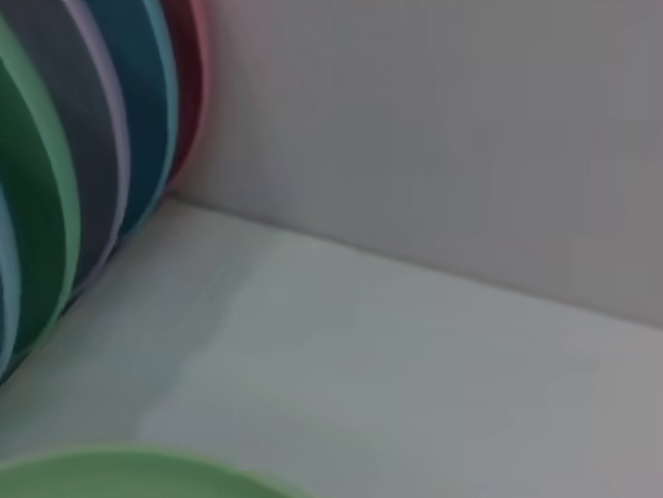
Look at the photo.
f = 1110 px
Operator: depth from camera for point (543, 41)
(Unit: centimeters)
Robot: 40 centimeters.
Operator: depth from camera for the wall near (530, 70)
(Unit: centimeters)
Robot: 41 centimeters.
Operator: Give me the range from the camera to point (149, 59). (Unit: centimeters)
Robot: 41 centimeters.
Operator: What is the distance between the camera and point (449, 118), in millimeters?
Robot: 436 millimeters.
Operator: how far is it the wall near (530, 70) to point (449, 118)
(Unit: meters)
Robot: 0.04 meters.
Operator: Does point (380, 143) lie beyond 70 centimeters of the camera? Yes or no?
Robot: No.
